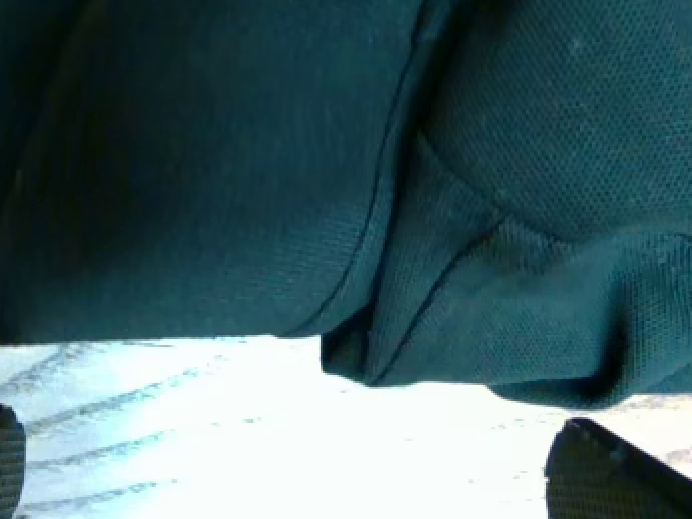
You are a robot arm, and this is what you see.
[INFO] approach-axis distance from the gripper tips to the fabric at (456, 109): 28 mm
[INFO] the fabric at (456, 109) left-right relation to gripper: Right
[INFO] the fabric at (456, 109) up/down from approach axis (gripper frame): 42 mm up
